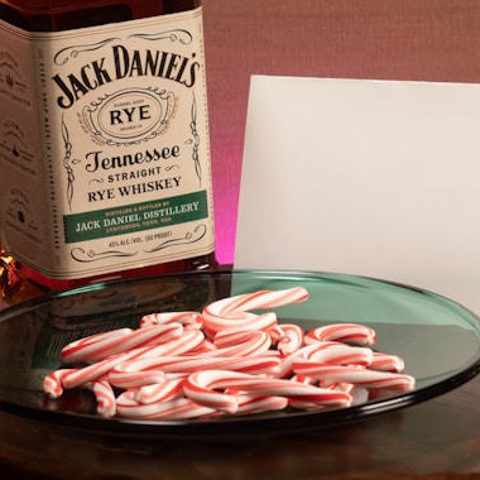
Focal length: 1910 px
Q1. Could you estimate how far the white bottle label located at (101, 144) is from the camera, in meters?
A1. roughly 0.826 m

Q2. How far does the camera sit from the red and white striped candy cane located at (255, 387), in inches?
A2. roughly 26.9 in

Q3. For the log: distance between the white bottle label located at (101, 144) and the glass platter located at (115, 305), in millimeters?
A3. roughly 73 mm

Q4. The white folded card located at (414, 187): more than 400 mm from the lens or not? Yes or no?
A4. yes

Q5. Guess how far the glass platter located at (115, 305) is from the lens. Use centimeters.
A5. roughly 80.1 cm

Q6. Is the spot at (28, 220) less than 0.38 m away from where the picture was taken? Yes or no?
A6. no

